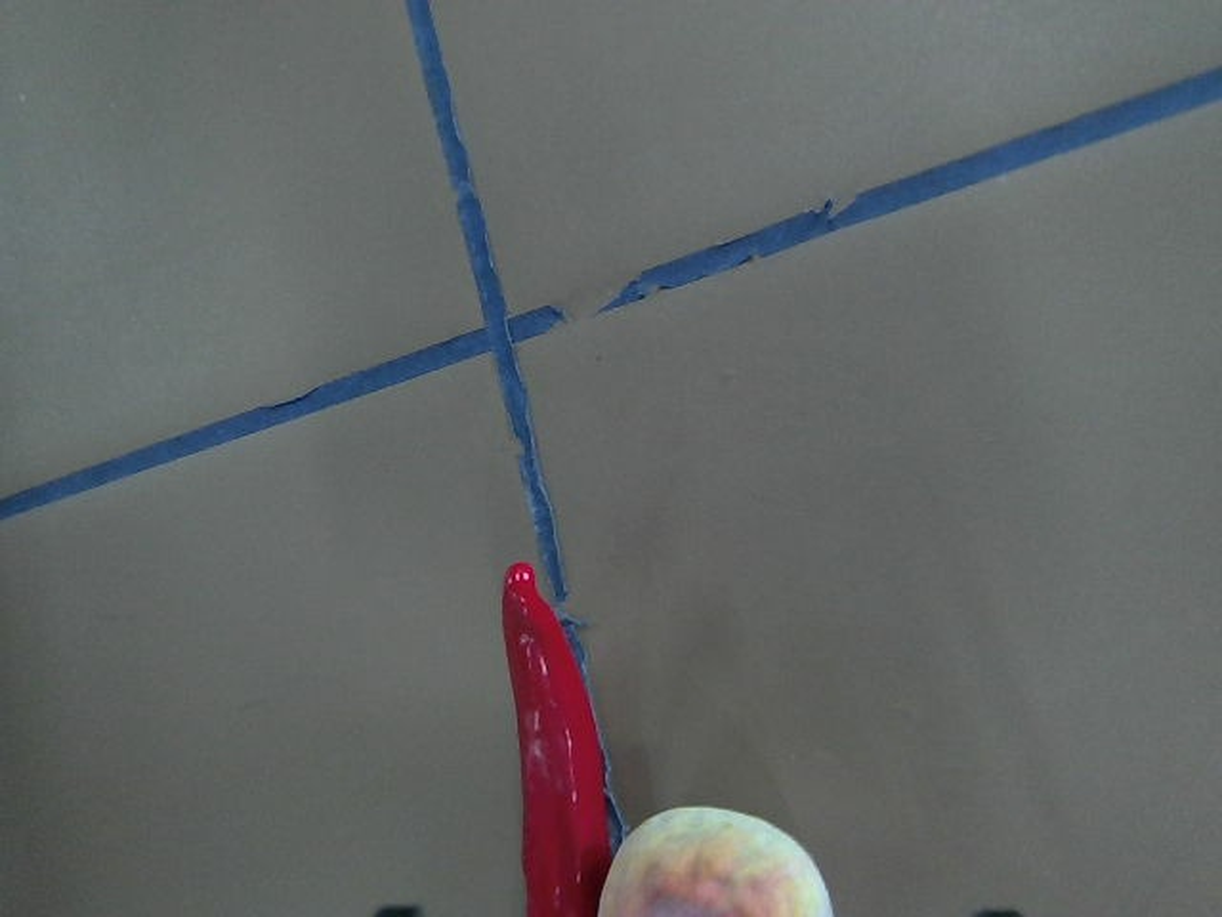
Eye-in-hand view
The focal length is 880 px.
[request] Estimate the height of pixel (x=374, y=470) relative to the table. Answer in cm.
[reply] around 0.0 cm
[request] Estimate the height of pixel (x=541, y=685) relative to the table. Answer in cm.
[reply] around 2.9 cm
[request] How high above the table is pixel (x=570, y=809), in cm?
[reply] around 2.4 cm
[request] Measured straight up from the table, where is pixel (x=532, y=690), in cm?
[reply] around 3.0 cm
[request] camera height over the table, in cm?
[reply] around 31.2 cm
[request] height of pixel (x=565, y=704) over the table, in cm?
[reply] around 2.4 cm
